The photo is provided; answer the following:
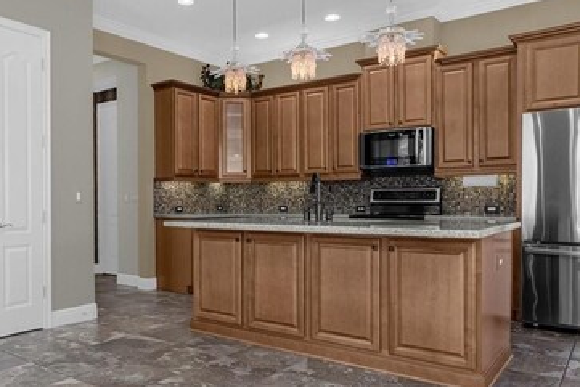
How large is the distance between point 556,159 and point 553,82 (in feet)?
2.22

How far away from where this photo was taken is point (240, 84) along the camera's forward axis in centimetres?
431

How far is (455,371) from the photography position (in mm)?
3257

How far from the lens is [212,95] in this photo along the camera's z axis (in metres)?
7.11

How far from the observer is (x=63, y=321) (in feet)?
14.7

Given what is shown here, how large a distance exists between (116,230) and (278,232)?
465 centimetres

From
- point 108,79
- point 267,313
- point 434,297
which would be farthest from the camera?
point 108,79

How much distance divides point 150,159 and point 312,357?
3894 mm

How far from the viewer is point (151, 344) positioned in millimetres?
3976

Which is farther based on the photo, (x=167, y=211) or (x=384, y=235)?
(x=167, y=211)

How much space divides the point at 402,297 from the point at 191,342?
5.68ft

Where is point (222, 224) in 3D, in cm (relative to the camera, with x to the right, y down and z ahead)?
(-56, 25, 413)

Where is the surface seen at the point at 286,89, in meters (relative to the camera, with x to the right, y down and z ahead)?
(-0.08, -1.37, 6.93)

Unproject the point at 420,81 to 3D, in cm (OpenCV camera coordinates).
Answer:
(136, -120, 589)

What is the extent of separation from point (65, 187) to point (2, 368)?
1839 mm

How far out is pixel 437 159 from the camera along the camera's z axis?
5776 mm

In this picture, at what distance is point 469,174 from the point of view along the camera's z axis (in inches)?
223

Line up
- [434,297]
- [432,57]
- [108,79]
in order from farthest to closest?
[108,79] → [432,57] → [434,297]

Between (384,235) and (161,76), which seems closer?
(384,235)

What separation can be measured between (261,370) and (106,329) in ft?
5.72

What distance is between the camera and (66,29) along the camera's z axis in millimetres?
4648

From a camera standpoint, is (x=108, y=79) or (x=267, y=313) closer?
(x=267, y=313)

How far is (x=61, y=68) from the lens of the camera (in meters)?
4.58
